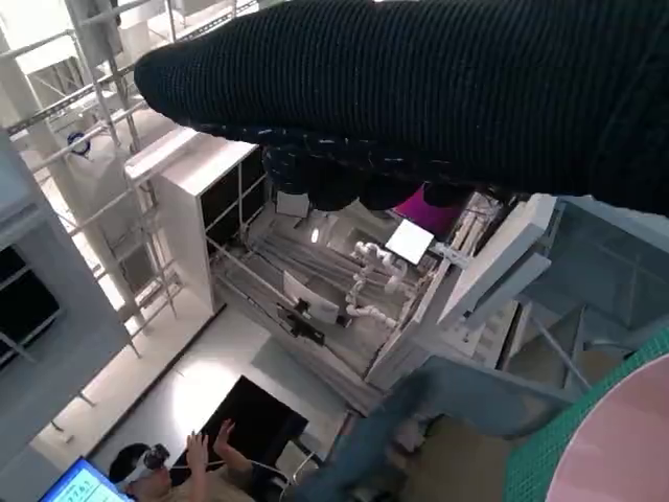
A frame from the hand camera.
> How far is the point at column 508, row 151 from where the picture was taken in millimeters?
Approximately 64 millimetres
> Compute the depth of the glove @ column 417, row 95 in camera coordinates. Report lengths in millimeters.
Approximately 65 millimetres
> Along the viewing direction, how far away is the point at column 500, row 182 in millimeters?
Approximately 68 millimetres
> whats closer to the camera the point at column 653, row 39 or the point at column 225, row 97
The point at column 653, row 39
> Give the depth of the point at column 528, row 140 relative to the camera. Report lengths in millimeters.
Approximately 62 millimetres
